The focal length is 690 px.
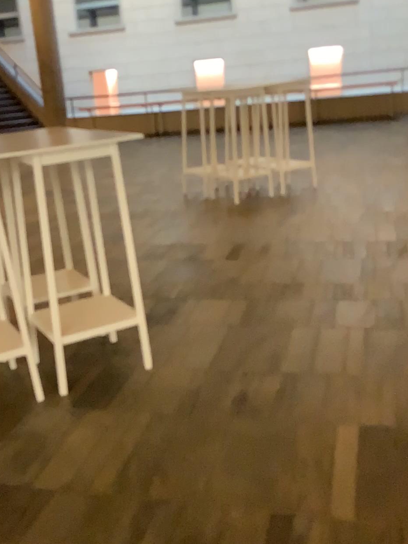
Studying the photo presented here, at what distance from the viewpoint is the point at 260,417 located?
297 cm

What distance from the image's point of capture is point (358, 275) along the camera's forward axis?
471cm

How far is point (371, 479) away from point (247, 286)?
230cm

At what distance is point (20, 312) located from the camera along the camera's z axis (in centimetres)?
341

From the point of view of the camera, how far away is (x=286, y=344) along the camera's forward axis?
3.70 metres

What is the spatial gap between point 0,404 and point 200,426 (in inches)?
38.4

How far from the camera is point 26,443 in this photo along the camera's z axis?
2856mm

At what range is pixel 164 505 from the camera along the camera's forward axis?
2414 mm

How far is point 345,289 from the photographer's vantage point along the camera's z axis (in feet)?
14.7

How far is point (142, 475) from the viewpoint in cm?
260

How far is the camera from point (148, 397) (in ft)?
10.5

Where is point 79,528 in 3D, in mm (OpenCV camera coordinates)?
(-419, 865, 2312)

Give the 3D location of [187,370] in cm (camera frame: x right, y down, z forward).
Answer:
(-8, 50, 347)

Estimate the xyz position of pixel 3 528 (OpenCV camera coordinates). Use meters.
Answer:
(-0.68, 0.88, 2.33)
